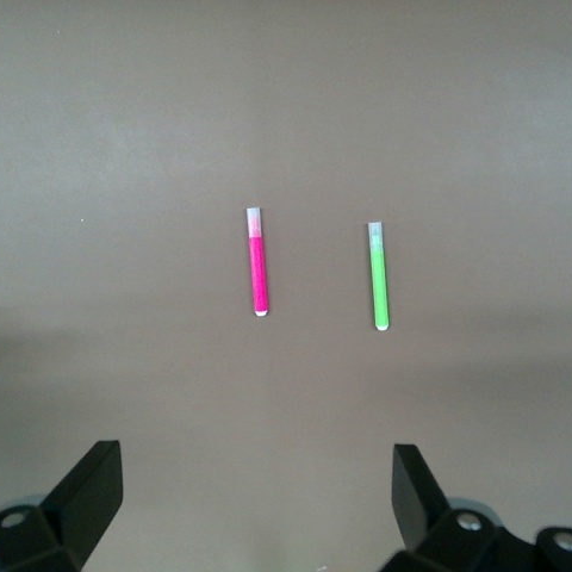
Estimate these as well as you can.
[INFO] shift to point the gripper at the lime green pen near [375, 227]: Right: 11.5 cm, up: 8.7 cm.
